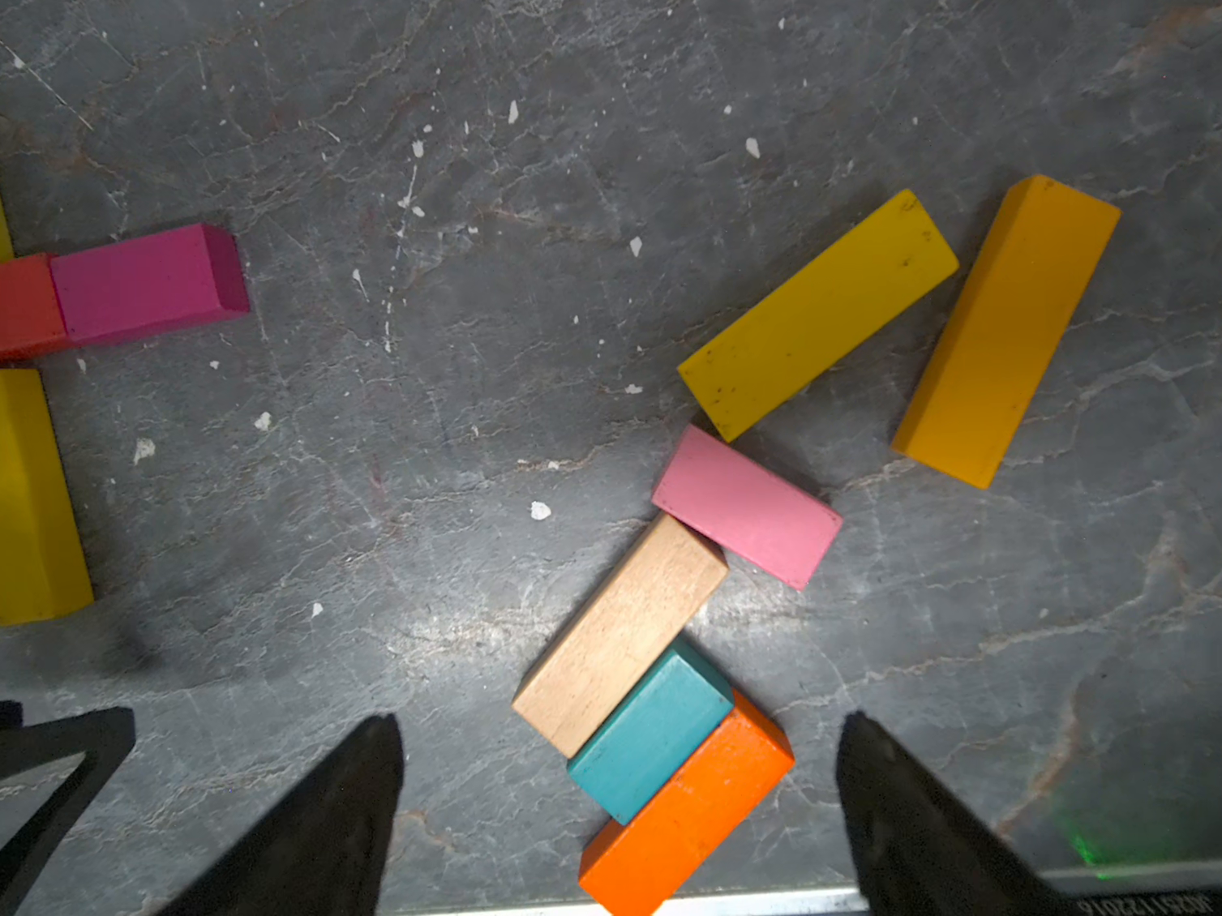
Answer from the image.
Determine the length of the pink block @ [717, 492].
60 millimetres.
